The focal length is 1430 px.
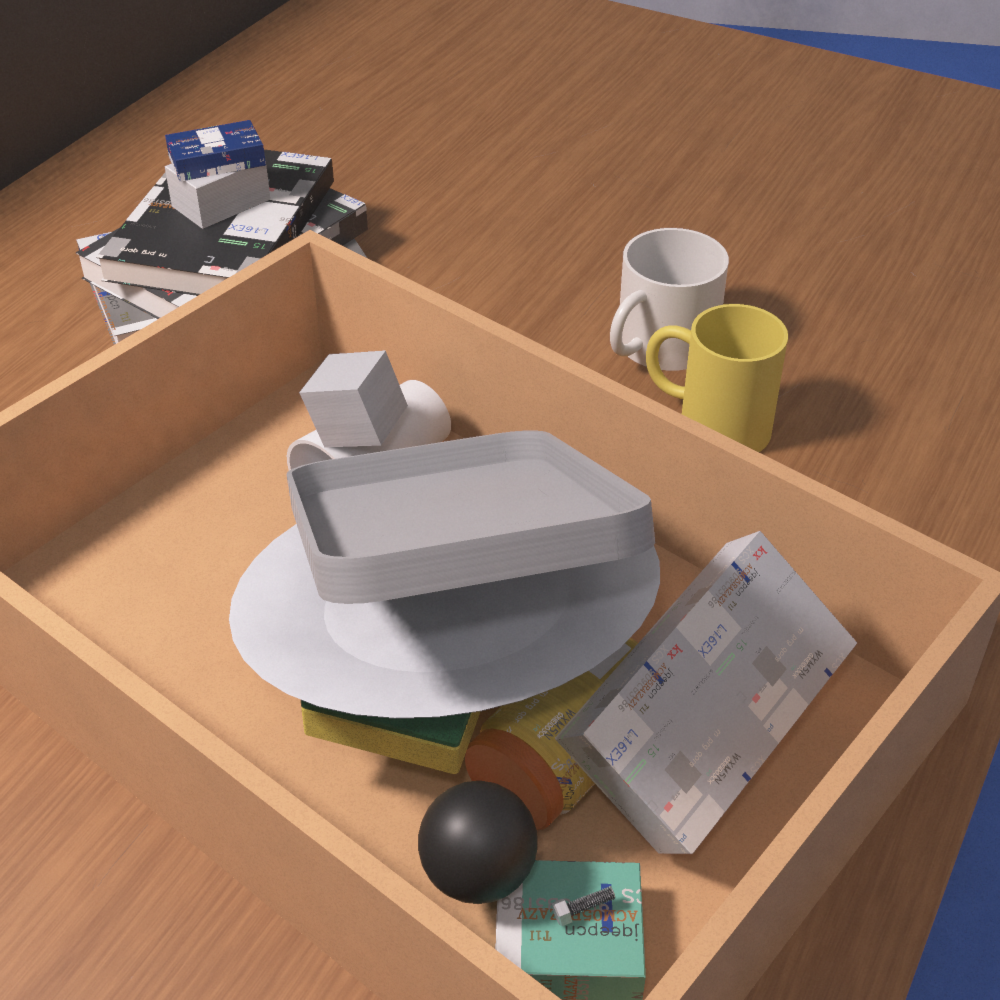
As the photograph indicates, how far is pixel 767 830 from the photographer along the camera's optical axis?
2.847ft

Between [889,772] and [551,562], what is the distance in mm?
263

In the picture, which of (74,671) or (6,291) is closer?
(74,671)

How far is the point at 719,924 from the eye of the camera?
27.25 inches

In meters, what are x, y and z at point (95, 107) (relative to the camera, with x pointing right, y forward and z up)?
(-0.423, 1.491, 0.411)

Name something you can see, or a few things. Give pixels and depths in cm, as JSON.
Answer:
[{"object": "box", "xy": [218, 194], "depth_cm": 120.7}, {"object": "cube", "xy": [354, 399], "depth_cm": 97.0}]

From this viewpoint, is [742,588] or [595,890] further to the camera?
[742,588]

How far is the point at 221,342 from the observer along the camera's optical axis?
1.099 metres

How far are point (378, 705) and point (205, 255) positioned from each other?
550 millimetres

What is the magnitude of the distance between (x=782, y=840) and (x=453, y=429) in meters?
0.504

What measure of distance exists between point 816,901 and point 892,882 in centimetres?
5.0

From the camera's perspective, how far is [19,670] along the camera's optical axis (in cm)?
90.7

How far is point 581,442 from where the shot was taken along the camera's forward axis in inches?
40.95

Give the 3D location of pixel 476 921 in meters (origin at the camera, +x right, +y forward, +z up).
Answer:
(-0.014, 0.823, -0.243)

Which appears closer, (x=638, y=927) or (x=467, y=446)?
(x=638, y=927)

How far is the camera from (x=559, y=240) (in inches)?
53.00

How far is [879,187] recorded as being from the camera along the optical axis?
1416 millimetres

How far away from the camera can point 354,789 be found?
0.890m
